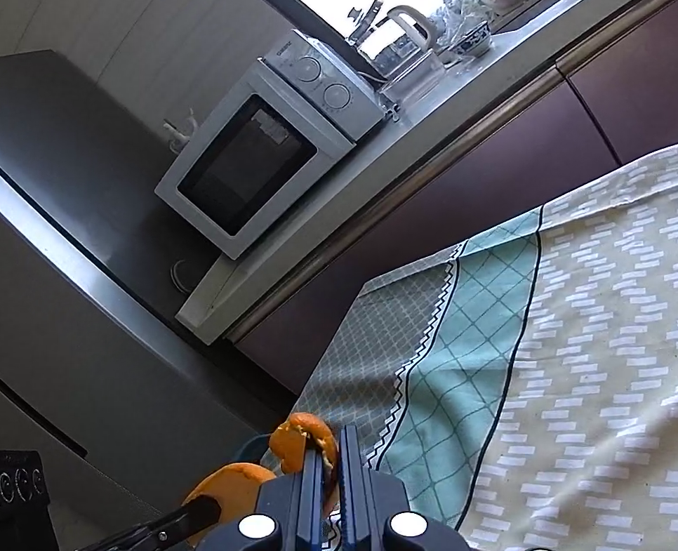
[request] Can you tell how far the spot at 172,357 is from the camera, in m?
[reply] roughly 0.720 m
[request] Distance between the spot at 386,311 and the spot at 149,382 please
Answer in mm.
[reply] roughly 528 mm
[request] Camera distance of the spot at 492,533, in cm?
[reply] roughly 16.7 cm
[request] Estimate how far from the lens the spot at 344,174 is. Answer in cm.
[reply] roughly 69.3 cm
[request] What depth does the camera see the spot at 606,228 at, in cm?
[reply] roughly 26.1 cm
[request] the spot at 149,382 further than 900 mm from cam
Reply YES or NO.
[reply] NO
